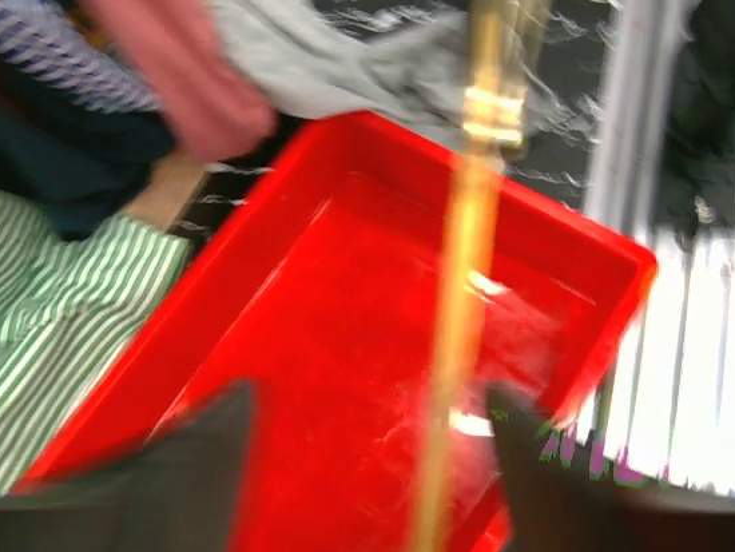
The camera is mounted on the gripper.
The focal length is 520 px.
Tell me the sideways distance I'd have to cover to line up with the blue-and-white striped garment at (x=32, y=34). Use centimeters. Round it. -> left by 18 cm
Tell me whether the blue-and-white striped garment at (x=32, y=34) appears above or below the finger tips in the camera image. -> above
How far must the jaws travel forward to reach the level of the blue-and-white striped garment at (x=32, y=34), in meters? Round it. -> about 0.21 m
